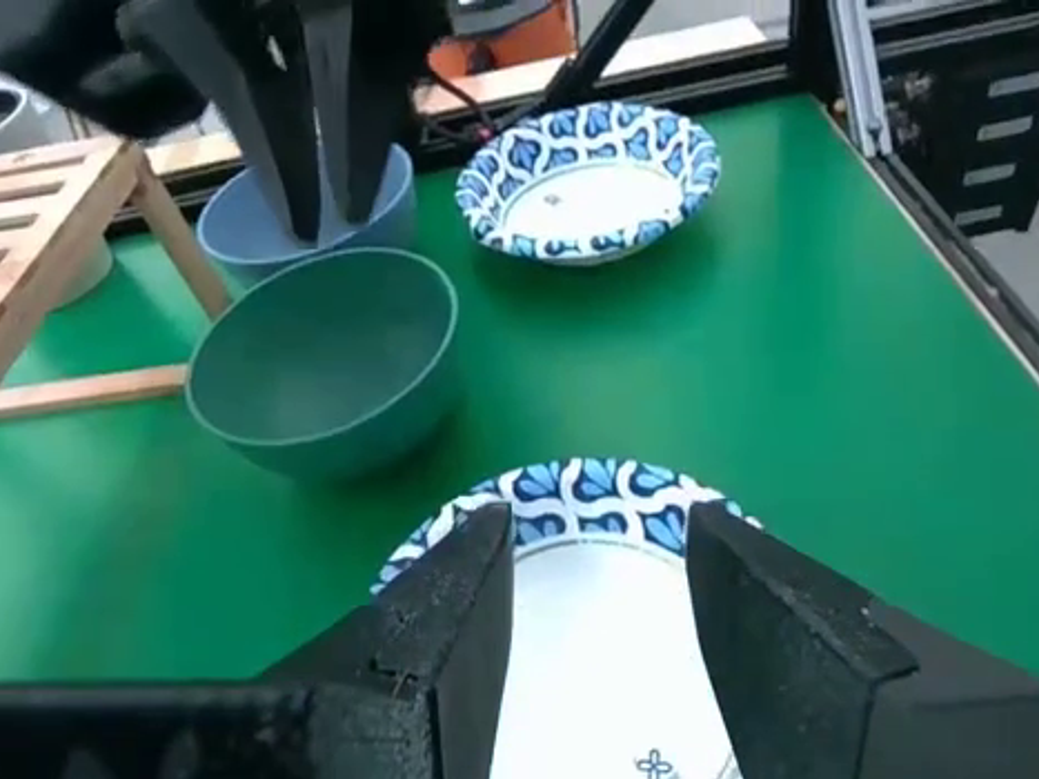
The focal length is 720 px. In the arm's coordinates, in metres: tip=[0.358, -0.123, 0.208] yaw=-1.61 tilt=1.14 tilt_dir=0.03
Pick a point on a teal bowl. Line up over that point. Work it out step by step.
Teal bowl: pixel (328, 355)
Going straight down, the gripper lands: below the picture
Offset right in the picture ~ -0.169 m
Offset up in the picture ~ 0.275 m
Picture right, in the arm's axes = (cos(yaw), sin(yaw)) = (cos(-1.61), sin(-1.61)) = (-0.039, -0.999)
Picture up, in the arm's axes = (-sin(yaw), cos(yaw)) = (0.999, -0.039)
Move = offset right * picture right + offset up * picture up = -0.169 * (-0.039, -0.999) + 0.275 * (0.999, -0.039) = (0.281, 0.158) m
Goal = tip + move = (0.358, -0.123) + (0.281, 0.158) = (0.639, 0.035) m
Length of the move = sqrt(0.281**2 + 0.158**2) = 0.322 m
Lined up before moving (within 0.02 m)? 0.322 >= 0.02, so no
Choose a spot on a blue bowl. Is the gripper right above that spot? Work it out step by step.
Blue bowl: pixel (392, 217)
Going straight down, the gripper lands: below the picture
Offset right in the picture ~ -0.126 m
Offset up in the picture ~ 0.352 m
Picture right, in the arm's axes = (cos(yaw), sin(yaw)) = (cos(-1.61), sin(-1.61)) = (-0.039, -0.999)
Picture up, in the arm's axes = (-sin(yaw), cos(yaw)) = (0.999, -0.039)
Move = offset right * picture right + offset up * picture up = -0.126 * (-0.039, -0.999) + 0.352 * (0.999, -0.039) = (0.357, 0.112) m
Goal = tip + move = (0.358, -0.123) + (0.357, 0.112) = (0.715, -0.011) m
Length of the move = sqrt(0.357**2 + 0.112**2) = 0.374 m
Lined up (within 0.02 m)? 0.374 >= 0.02, so no
